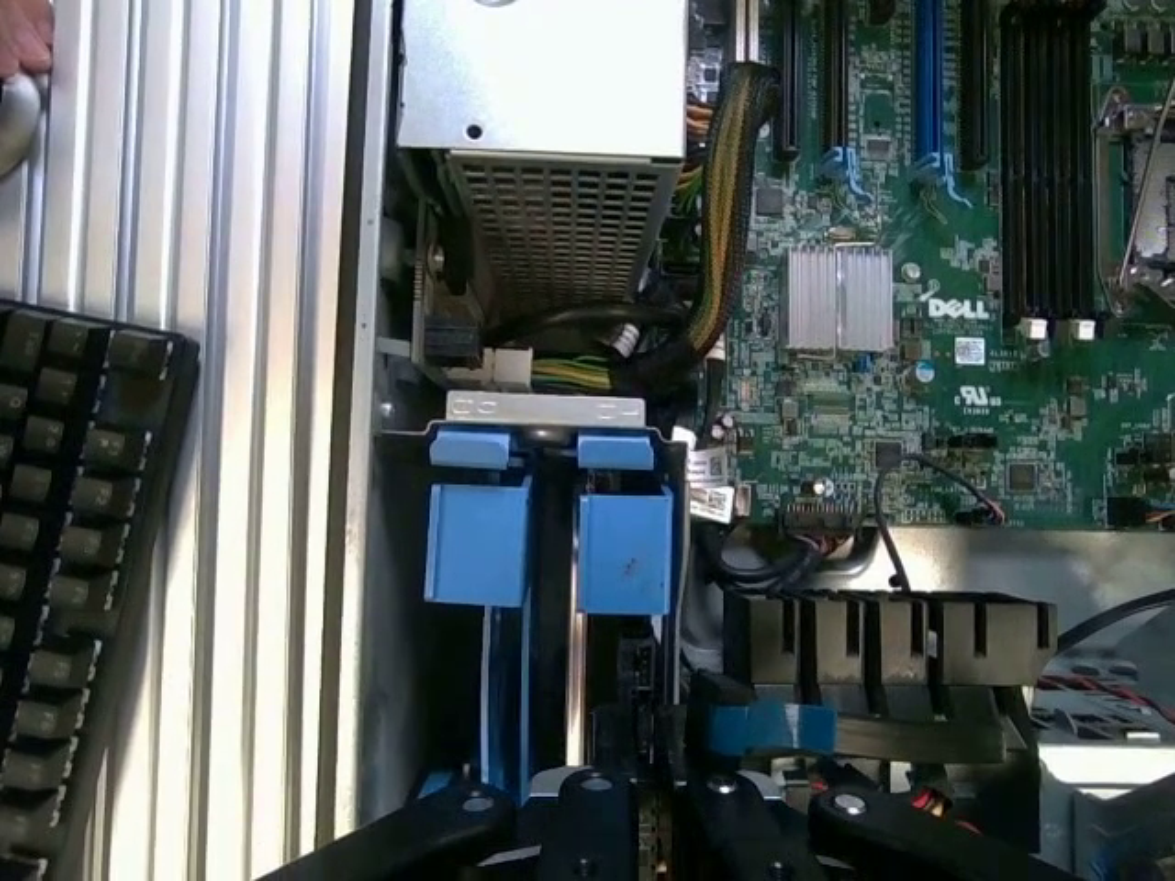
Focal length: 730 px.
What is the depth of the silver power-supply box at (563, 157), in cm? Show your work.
Real size ≈ 5.1 cm
Edge pixels: (441, 157), (680, 157)
Size in pixels = 680 - 441 = 239 px
Depth = focal length · real size / size in pixels = 730 · 5.1 / 239 = 15.6 cm
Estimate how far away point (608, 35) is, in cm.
15.6
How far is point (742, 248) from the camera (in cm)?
22.5
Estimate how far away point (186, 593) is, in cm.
31.1
